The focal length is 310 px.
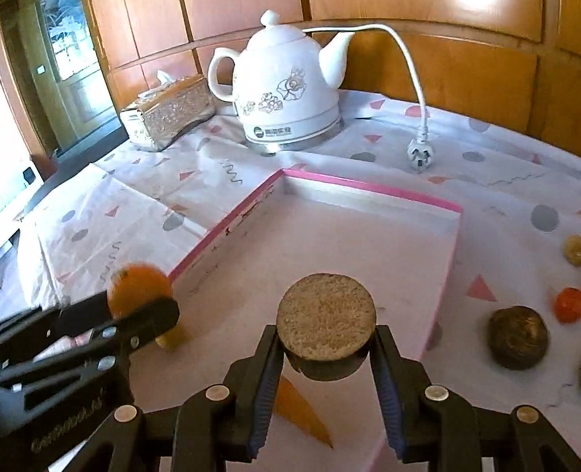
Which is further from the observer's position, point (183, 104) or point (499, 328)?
point (183, 104)

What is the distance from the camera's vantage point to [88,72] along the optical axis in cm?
288.7

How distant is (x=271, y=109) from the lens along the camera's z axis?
0.38 metres

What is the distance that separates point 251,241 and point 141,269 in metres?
0.14

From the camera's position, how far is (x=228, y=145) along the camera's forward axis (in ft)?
1.54

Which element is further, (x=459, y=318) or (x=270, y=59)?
(x=270, y=59)

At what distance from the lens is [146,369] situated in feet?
0.67

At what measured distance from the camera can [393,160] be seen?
13.94 inches

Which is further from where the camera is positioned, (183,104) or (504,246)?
(183,104)

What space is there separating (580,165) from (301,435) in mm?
439

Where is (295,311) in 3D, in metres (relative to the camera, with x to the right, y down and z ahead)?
(0.002, 0.026, 0.108)

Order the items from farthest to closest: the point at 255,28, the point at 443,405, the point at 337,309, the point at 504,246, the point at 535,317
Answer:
the point at 255,28 → the point at 504,246 → the point at 535,317 → the point at 337,309 → the point at 443,405

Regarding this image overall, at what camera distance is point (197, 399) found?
7.4 cm

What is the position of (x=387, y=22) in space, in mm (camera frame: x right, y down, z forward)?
(134, -321, 369)

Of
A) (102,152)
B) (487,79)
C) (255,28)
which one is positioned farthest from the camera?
(102,152)

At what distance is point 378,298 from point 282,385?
95 mm

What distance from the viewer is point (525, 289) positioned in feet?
0.64

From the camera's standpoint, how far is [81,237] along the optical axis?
1.254 ft

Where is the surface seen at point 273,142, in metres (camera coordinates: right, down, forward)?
(-0.024, -0.130, 0.420)

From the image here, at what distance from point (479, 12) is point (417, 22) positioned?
0.10m

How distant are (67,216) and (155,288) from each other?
1.436 feet

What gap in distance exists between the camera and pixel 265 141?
1.395ft

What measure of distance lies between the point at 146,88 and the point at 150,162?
678mm
